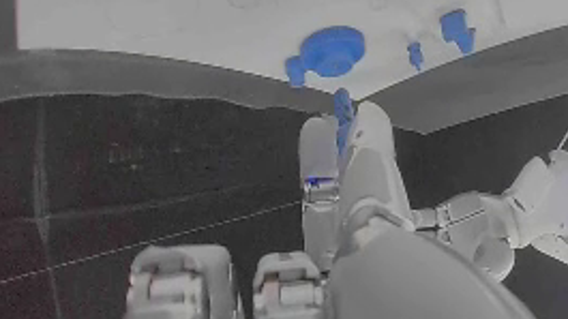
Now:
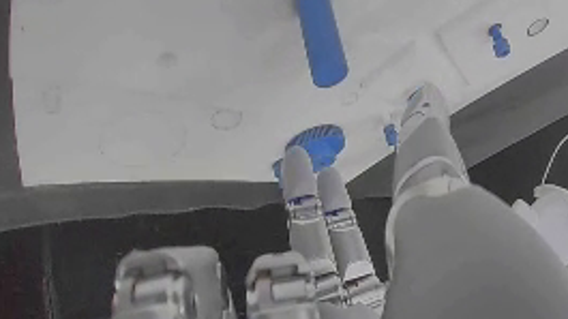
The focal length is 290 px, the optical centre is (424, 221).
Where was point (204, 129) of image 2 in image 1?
[220, 3]
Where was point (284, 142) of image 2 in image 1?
[301, 37]
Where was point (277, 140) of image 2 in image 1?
[295, 33]
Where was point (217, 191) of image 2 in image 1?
[223, 80]
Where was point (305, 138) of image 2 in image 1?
[324, 35]
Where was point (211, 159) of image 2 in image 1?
[222, 41]
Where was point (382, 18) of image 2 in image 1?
out of view
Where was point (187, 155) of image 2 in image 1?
[197, 31]
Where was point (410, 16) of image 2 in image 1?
out of view
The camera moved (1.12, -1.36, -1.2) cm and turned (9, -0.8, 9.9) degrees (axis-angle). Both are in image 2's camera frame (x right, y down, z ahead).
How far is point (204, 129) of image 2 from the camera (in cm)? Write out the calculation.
Match in image 1: (220, 3)
Lens distortion: too large to triangulate
Estimated depth ~ 17.0 cm
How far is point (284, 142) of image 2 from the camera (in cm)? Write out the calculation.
Match in image 1: (301, 37)
Lens distortion: too large to triangulate
Estimated depth ~ 25.1 cm
